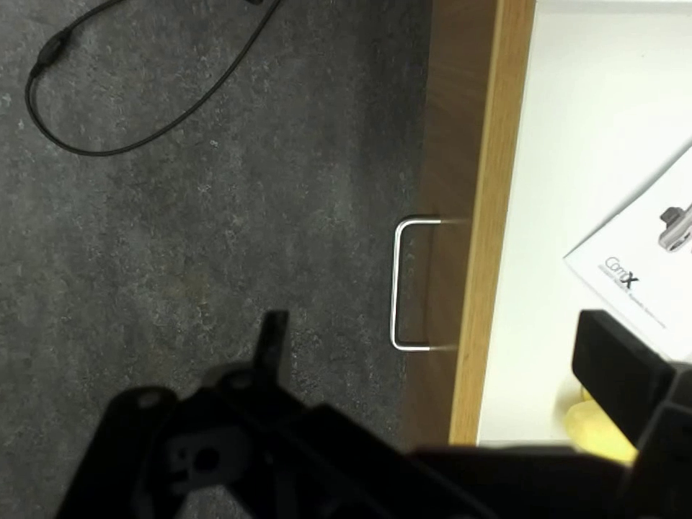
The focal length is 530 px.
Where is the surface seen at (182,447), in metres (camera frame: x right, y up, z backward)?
(-0.034, -0.039, -0.109)

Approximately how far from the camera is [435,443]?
0.373 metres

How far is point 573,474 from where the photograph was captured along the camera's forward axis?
0.091 metres

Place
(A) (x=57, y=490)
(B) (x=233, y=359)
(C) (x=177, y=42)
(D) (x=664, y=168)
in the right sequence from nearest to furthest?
(D) (x=664, y=168)
(C) (x=177, y=42)
(B) (x=233, y=359)
(A) (x=57, y=490)

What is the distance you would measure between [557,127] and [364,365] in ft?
3.289

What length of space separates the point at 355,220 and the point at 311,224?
9.8cm

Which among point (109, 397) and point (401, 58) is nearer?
point (401, 58)

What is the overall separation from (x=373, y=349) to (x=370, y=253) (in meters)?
0.255

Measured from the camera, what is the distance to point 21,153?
108.8cm

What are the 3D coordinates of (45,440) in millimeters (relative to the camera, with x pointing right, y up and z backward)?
(-798, -483, -1379)

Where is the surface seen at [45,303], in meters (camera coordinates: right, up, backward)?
(-0.709, -0.105, -1.222)

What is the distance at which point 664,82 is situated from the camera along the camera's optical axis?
0.383 m

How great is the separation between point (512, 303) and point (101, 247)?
100.8cm

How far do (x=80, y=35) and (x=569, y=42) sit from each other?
0.968 metres

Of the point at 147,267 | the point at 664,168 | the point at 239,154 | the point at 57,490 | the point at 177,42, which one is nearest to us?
the point at 664,168

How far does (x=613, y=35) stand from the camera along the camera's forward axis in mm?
368

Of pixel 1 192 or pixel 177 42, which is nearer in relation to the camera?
pixel 177 42

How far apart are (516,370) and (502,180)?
9.41 inches

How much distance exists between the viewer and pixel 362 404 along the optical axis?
53.59 inches

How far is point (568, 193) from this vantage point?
409 millimetres

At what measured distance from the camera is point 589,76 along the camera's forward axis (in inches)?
14.84

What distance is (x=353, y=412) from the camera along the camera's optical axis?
4.494 ft

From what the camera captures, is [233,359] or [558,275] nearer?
[558,275]
